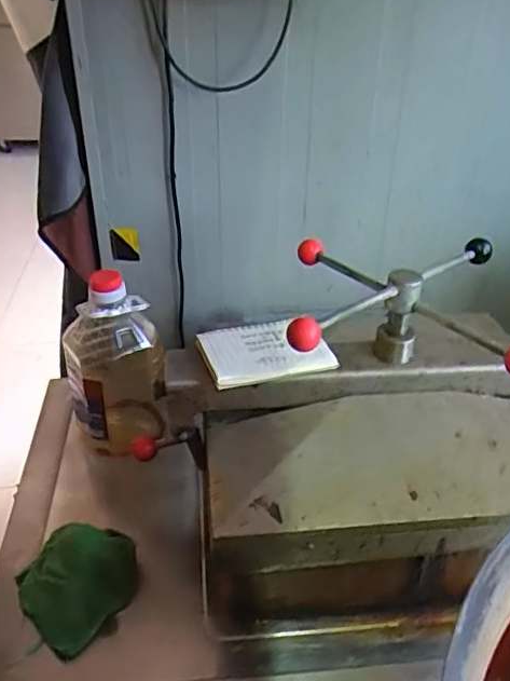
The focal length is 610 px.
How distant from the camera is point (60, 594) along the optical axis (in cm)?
68.7

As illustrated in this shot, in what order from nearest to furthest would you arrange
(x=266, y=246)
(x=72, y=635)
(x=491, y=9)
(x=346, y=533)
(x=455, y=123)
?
(x=346, y=533) → (x=72, y=635) → (x=491, y=9) → (x=455, y=123) → (x=266, y=246)

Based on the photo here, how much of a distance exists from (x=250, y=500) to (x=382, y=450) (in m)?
0.16

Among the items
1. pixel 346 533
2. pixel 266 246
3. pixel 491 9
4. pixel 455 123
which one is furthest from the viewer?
pixel 266 246

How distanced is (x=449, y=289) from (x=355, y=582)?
61.1 cm

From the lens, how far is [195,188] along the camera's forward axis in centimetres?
106.3

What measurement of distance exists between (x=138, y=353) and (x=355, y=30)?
0.54 m

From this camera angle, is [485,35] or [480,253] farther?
[485,35]

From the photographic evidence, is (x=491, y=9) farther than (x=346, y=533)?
Yes

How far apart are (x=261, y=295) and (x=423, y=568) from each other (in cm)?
63.6

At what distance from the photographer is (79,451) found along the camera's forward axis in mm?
918

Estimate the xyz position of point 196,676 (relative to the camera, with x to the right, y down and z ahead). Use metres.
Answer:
(-0.060, 0.349, 0.627)

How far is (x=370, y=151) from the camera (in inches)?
38.53

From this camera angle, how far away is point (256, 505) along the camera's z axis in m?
0.60

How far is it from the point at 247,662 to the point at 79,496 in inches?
13.31

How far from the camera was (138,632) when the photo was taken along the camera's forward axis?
684 millimetres

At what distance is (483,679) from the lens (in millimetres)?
343

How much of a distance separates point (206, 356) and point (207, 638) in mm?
310

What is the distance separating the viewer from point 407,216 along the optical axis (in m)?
1.05

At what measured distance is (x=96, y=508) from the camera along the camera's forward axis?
33.39 inches

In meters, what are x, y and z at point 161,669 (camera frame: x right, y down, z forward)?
(-0.098, 0.345, 0.634)

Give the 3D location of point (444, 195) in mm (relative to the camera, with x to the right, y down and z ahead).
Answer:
(322, -244, 1031)
